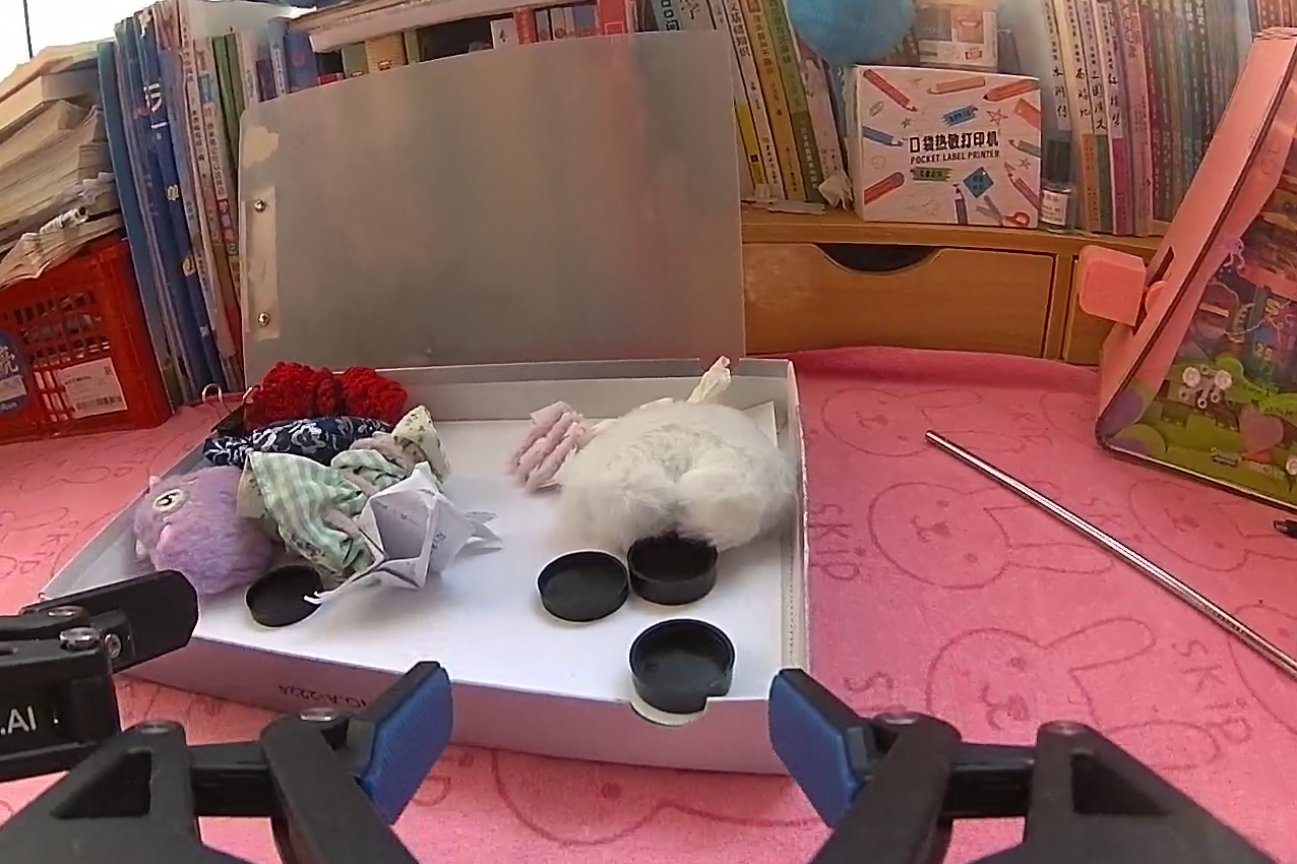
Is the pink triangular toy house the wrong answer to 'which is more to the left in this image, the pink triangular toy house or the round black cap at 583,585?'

yes

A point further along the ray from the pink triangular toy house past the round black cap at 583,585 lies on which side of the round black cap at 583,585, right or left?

left

